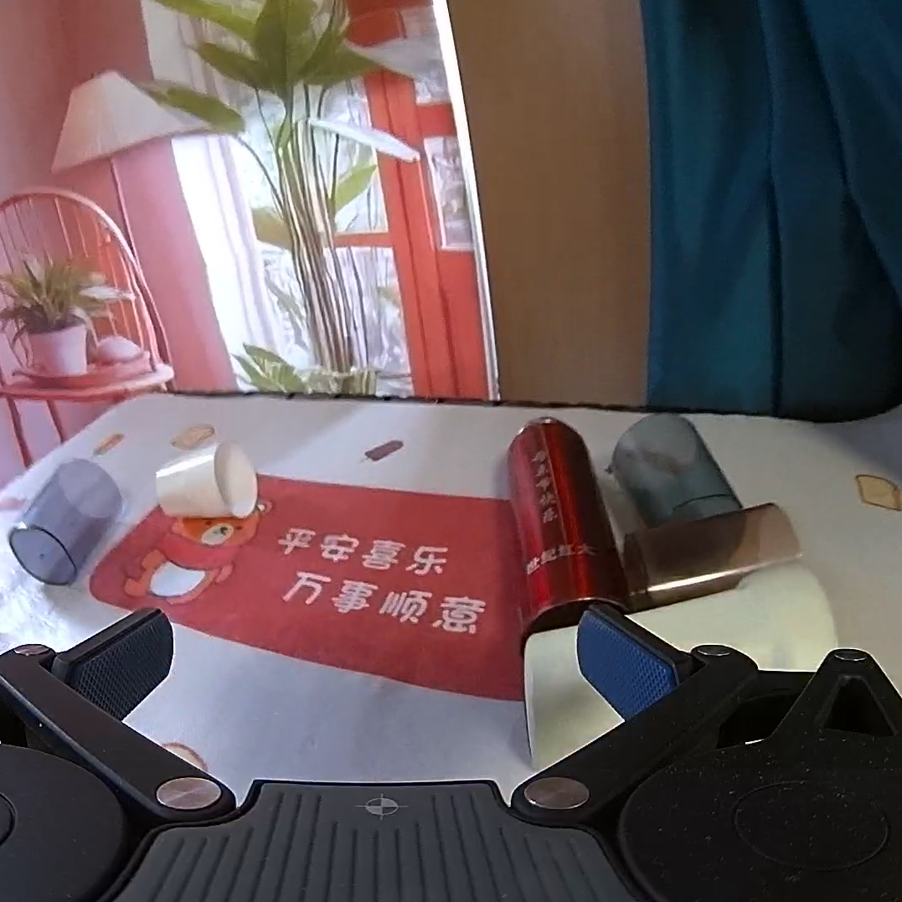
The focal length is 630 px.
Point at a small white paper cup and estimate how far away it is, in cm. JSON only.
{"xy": [210, 480], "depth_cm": 47.3}
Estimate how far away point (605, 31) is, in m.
0.435
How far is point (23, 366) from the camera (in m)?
1.031
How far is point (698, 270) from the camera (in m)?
0.450
